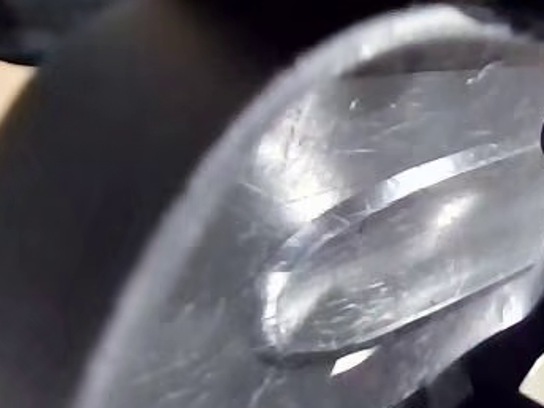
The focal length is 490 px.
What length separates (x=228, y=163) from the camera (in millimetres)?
79

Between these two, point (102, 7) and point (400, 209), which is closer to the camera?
point (400, 209)

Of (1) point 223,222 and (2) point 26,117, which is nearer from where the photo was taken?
(2) point 26,117

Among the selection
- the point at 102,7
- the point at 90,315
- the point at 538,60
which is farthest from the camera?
the point at 102,7

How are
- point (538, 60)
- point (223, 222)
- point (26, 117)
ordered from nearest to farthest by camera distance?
point (26, 117), point (538, 60), point (223, 222)

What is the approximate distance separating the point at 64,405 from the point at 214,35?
6.3 centimetres

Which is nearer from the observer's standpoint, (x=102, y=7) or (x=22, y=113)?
(x=22, y=113)

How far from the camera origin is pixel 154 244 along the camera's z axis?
6.8cm

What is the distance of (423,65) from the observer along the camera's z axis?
0.115 meters

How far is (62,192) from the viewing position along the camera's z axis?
3.40 inches

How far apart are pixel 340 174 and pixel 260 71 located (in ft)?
0.238

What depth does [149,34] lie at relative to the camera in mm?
98

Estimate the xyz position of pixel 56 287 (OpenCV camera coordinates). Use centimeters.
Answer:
(-3.1, 1.2, 8.0)

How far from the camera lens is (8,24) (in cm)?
27.1

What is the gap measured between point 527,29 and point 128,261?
0.077 m

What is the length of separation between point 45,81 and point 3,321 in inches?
1.68

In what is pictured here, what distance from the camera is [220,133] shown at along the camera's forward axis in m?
0.077

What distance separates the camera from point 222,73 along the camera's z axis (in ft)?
0.286

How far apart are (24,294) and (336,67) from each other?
0.197 ft

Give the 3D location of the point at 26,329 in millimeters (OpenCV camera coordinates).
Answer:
(-37, 19, 85)

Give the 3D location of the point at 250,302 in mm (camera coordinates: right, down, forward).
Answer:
(-7, 36, 187)

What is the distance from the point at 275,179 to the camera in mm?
143
